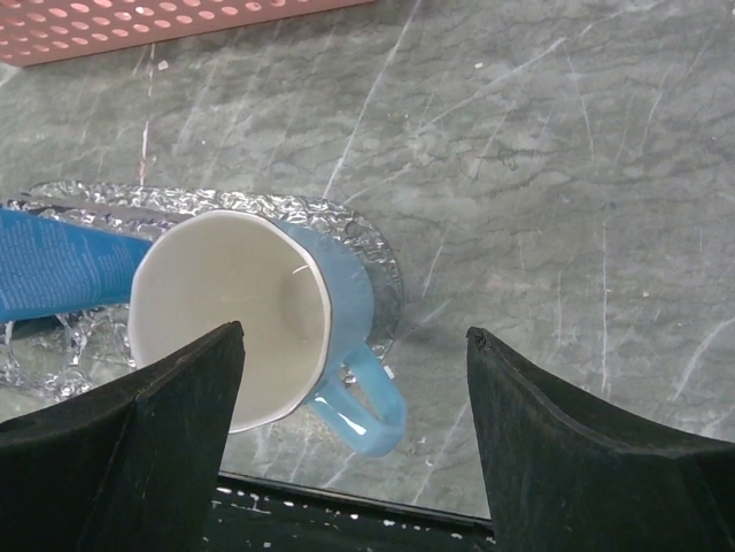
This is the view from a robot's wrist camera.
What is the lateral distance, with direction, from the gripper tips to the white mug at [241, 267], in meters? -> left: 0.057 meters
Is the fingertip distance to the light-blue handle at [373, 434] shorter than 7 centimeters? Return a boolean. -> true
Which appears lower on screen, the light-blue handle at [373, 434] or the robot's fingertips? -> the light-blue handle at [373, 434]
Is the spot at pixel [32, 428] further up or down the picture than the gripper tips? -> down
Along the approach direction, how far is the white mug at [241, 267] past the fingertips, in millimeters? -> roughly 75 millimeters
